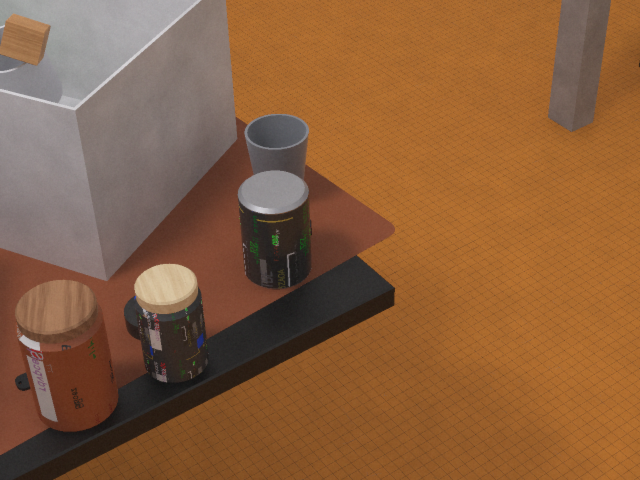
Question: Estimate the camera's range to the can seen at x=275, y=229.
(A) 1.2 m (B) 2.5 m
Answer: A

Question: What's the distance from my viewpoint to the jar seen at x=66, y=355?
(A) 0.7 m (B) 0.4 m (C) 1.0 m (D) 1.6 m
Answer: C

Question: depth from camera for the point at x=411, y=229
(A) 1.2 m (B) 2.3 m
Answer: B

Question: camera to the block seen at x=24, y=39 distance pls
(A) 5.8 m (B) 2.7 m (C) 12.2 m (D) 1.3 m
Answer: D

Question: Tell me how far into the scene the point at x=237, y=79 sits, measured from the camera.
(A) 2.7 m (B) 1.7 m
Answer: A

Question: What's the z-distance of the point at x=27, y=138 from the camera?
(A) 0.7 m (B) 1.9 m (C) 1.2 m
Answer: C

Question: Which object lies further away from the lens, the point at x=139, y=110 or the point at x=312, y=136?
(A) the point at x=139, y=110 (B) the point at x=312, y=136
Answer: B

